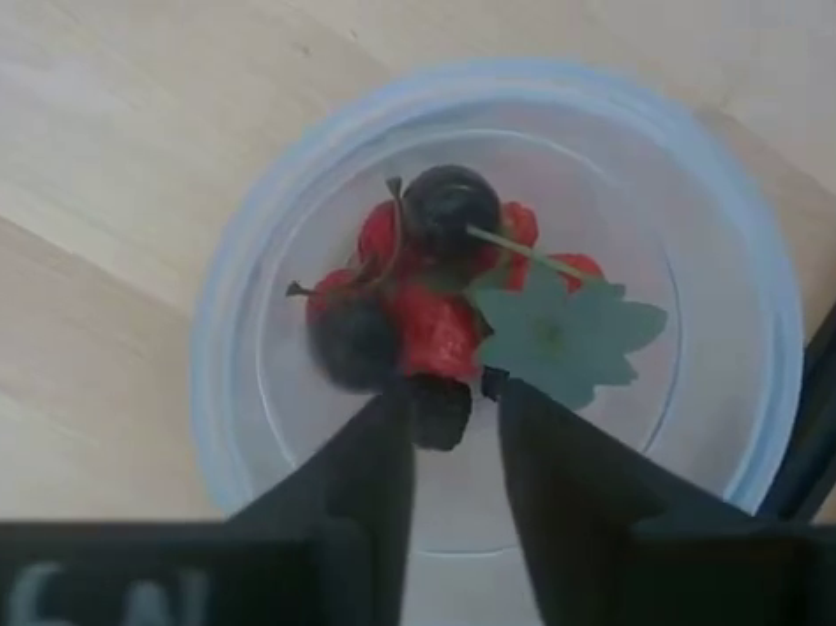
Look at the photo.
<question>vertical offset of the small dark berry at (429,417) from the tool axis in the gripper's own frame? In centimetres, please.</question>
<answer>1.5 centimetres down.</answer>
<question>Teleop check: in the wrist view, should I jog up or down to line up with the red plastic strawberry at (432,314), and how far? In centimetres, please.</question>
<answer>1.0 centimetres up.</answer>
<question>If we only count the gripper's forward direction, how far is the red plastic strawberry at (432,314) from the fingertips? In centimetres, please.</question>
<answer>2.7 centimetres.</answer>
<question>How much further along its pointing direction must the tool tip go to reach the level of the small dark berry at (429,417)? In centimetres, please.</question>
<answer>2.5 centimetres.</answer>
